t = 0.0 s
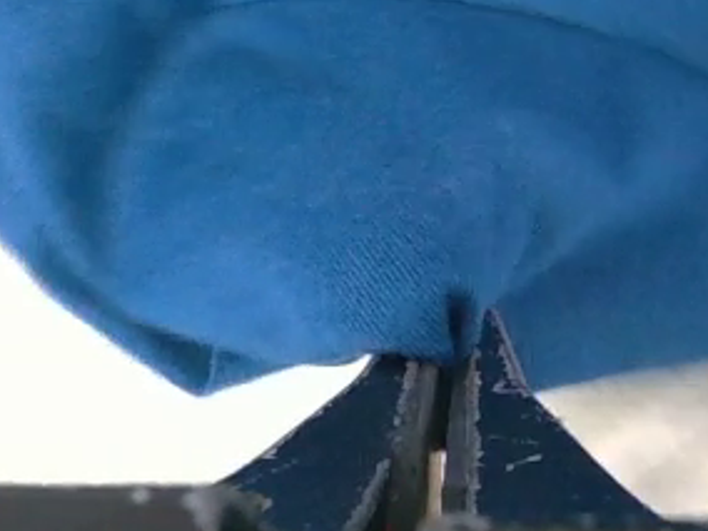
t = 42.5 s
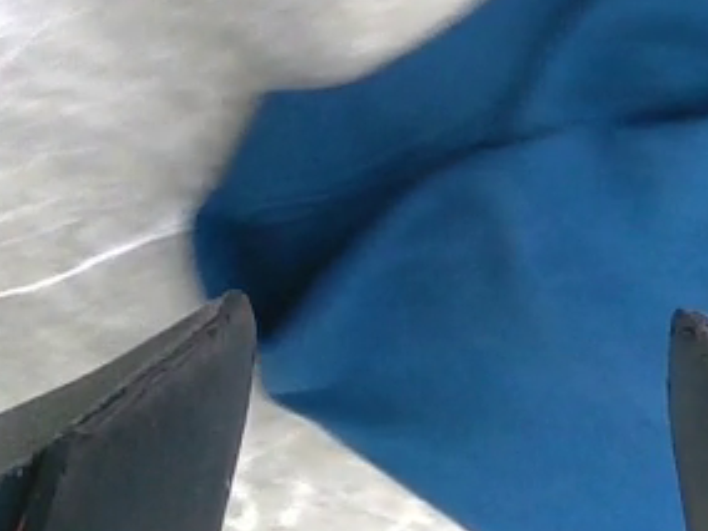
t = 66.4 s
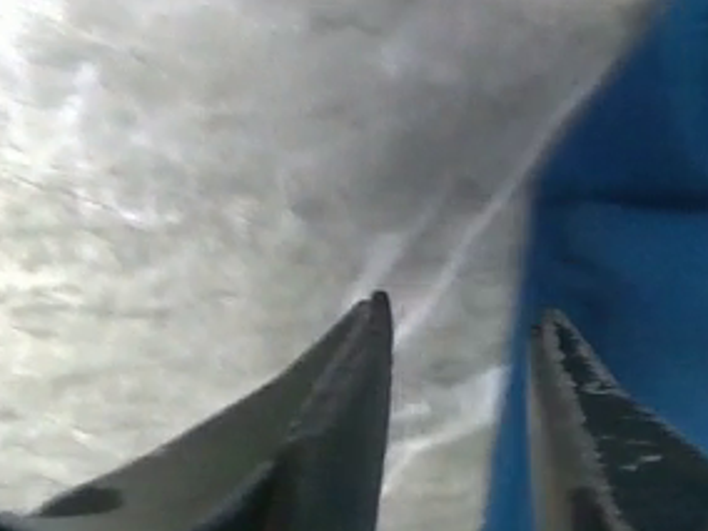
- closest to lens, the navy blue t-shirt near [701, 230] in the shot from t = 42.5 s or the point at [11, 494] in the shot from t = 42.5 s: The point at [11, 494] in the shot from t = 42.5 s.
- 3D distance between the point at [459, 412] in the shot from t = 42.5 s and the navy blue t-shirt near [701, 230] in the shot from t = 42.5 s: 3.3 inches.
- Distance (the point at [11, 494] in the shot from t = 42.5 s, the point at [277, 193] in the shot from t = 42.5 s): 6.1 inches.
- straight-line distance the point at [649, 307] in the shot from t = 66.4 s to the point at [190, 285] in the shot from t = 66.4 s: 3.2 inches.
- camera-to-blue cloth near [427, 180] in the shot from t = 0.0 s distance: 5.9 inches.
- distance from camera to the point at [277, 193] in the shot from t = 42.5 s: 9.3 inches.
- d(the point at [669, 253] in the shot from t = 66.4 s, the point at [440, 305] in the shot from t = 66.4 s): 1.8 inches.
